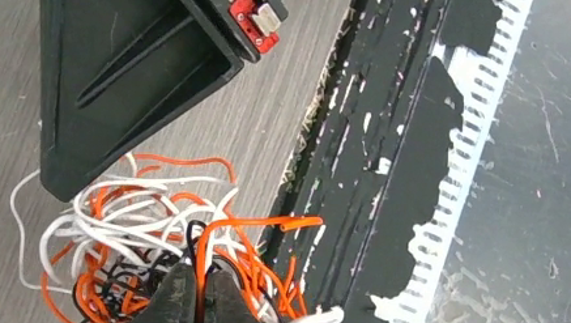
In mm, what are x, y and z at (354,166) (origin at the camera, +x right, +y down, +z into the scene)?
(47, 5, 409)

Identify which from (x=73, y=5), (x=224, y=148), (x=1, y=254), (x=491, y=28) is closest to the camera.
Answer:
(x=73, y=5)

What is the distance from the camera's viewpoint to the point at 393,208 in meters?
0.417

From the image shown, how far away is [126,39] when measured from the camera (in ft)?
0.588

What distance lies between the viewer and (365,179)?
0.412 m

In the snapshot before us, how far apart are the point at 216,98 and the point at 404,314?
0.671 feet

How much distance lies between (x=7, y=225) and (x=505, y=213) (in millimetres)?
357

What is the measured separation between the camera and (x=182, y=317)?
0.102 metres

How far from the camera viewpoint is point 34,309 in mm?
322

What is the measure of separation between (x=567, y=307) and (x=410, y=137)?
192 mm

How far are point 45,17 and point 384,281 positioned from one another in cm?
31.1

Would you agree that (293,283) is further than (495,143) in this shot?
No

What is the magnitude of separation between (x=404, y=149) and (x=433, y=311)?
120 mm

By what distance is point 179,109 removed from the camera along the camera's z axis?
0.190m

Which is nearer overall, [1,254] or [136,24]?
[136,24]

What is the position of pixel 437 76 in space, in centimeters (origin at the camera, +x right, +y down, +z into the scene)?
(10.8, -6.0, 43.6)

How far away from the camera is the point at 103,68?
17.9 centimetres

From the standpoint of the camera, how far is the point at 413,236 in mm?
422

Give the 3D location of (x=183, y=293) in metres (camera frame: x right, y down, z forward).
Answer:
(-0.022, 0.028, 0.116)

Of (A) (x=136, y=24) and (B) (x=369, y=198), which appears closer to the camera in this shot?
(A) (x=136, y=24)

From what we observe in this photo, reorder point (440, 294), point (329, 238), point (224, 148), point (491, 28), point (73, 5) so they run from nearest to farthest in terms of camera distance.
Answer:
point (73, 5), point (224, 148), point (329, 238), point (440, 294), point (491, 28)

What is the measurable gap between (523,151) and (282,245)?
0.207 m

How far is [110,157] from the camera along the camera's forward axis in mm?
192
